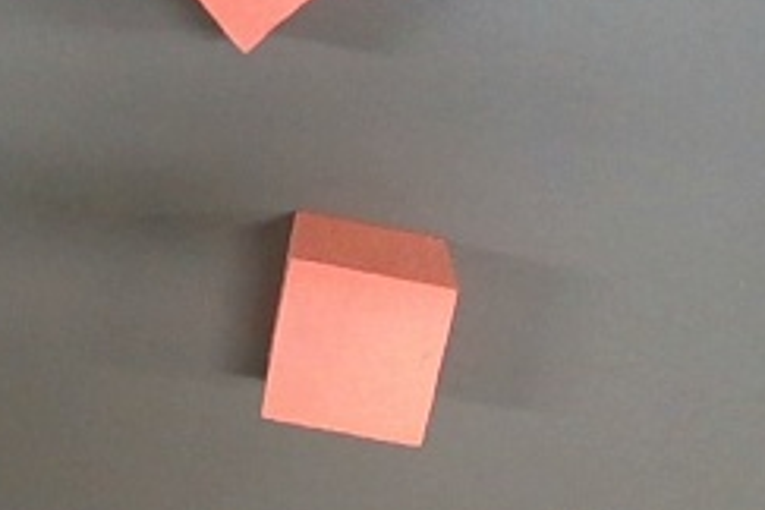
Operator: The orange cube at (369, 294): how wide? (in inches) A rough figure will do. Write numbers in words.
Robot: two inches
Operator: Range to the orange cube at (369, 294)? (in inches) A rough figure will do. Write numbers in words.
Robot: seventeen inches
